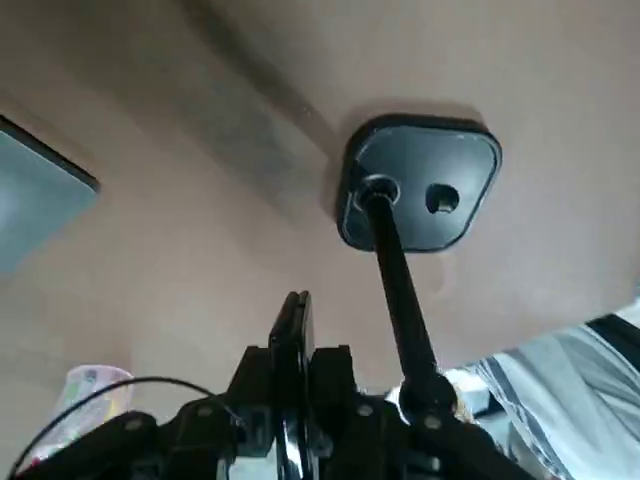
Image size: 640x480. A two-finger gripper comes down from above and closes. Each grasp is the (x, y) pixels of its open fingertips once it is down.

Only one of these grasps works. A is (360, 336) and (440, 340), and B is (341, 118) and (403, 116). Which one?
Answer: A

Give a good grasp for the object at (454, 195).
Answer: [[347, 340], [464, 333]]

